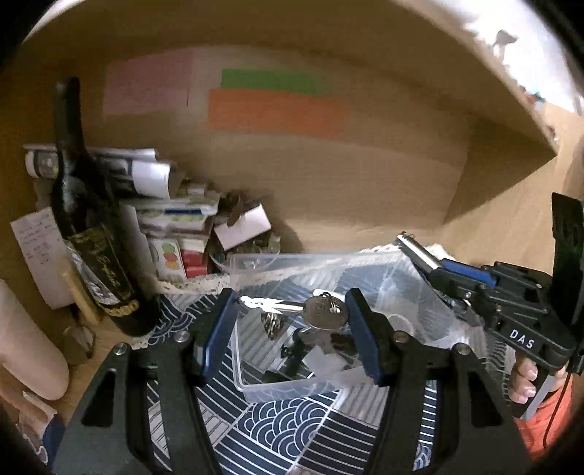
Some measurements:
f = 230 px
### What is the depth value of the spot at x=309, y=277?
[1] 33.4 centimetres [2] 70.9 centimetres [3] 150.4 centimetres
[1] 33.4 centimetres

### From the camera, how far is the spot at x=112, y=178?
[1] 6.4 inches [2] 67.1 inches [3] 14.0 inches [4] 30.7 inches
[1] 6.4 inches

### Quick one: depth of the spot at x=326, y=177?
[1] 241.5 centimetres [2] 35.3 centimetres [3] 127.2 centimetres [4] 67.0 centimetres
[2] 35.3 centimetres

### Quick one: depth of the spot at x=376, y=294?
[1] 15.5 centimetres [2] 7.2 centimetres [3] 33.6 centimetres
[3] 33.6 centimetres

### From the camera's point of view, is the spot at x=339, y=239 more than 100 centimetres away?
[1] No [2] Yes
[1] No

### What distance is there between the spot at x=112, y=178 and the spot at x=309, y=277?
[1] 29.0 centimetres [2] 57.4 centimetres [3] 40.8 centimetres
[1] 29.0 centimetres

